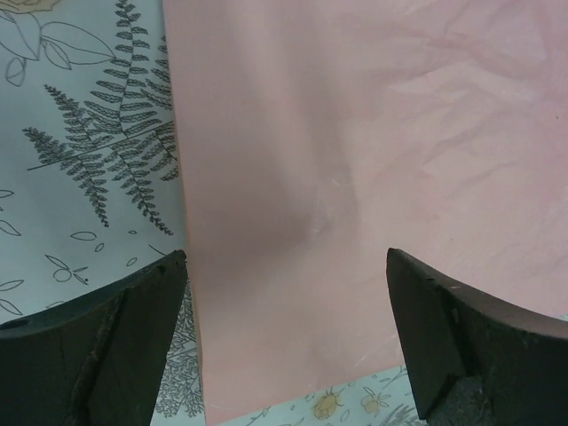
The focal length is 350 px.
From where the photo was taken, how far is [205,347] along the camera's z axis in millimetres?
189

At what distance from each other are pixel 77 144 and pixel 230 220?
0.07 meters

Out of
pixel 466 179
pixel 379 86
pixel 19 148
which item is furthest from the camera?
pixel 466 179

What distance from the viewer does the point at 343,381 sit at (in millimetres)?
231

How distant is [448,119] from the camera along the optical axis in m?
0.20

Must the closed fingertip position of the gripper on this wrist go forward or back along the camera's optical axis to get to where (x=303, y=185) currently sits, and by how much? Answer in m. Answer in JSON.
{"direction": "forward", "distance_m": 0.034}

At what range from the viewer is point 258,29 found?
0.16 meters

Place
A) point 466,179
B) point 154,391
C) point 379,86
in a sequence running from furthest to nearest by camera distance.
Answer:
1. point 466,179
2. point 379,86
3. point 154,391

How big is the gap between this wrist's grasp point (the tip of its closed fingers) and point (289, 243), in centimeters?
4.1

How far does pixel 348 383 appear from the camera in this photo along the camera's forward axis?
0.23 metres

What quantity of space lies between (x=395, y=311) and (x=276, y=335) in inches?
3.44

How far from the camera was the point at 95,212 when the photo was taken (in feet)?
0.50

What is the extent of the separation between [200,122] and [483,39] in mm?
165

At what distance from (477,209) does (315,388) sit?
0.16m

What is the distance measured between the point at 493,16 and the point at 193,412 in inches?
11.10

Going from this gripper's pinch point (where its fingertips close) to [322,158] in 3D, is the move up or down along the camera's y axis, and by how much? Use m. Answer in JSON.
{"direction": "up", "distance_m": 0.049}

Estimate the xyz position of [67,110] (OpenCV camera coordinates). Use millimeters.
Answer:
(-90, -42, 139)

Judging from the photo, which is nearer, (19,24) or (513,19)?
(19,24)

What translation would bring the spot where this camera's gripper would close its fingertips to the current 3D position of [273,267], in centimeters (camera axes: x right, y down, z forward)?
(-0.6, 1.0, 4.1)

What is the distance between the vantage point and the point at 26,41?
0.426 feet

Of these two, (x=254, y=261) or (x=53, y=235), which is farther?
(x=254, y=261)

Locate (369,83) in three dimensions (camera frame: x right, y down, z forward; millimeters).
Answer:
(42, -67, 180)

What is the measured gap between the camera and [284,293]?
19.7cm

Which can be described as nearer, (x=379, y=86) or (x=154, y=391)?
(x=154, y=391)

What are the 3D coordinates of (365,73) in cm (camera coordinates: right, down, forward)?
(3.9, -7.2, 17.7)

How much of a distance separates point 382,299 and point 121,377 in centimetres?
16.8

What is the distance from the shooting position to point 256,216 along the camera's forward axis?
0.18 m
